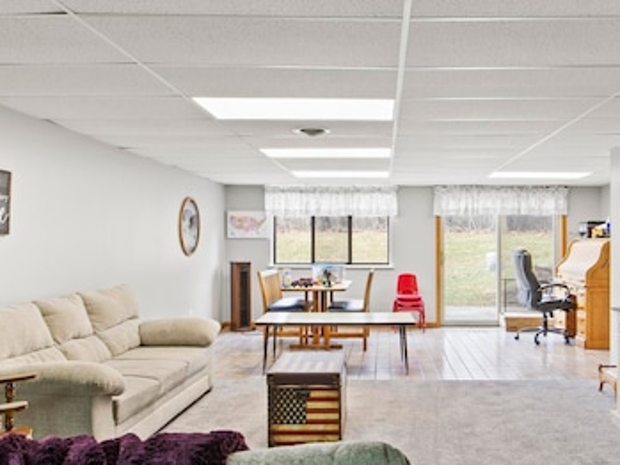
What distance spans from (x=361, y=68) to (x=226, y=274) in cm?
697

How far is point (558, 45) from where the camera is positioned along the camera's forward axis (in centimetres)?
255

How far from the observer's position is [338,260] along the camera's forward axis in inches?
383

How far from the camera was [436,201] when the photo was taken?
9218 millimetres

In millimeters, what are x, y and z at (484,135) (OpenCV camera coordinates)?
(1400, -775, 4764)

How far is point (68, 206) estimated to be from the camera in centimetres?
505

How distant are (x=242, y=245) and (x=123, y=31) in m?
7.28

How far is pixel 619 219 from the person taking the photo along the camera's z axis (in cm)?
534

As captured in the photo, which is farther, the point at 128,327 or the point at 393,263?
the point at 393,263

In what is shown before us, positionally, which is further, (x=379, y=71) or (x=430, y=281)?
(x=430, y=281)

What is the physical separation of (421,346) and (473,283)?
210 centimetres

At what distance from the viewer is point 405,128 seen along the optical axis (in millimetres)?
4522

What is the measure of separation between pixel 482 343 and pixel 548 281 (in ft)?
6.62

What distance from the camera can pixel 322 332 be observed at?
776 centimetres

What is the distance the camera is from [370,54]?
277 cm

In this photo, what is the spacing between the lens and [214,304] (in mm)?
9181

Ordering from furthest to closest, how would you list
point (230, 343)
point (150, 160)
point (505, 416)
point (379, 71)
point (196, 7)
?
point (230, 343)
point (150, 160)
point (505, 416)
point (379, 71)
point (196, 7)

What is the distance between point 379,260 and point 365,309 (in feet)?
6.11

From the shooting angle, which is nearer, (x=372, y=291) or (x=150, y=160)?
(x=150, y=160)

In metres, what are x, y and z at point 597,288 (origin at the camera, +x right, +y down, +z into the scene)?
(3.65, 0.71, 7.43)

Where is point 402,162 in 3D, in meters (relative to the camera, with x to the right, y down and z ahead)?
(1.00, -0.75, 6.47)

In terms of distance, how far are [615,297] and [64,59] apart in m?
4.90

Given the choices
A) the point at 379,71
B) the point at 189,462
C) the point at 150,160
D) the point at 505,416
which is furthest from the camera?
the point at 150,160
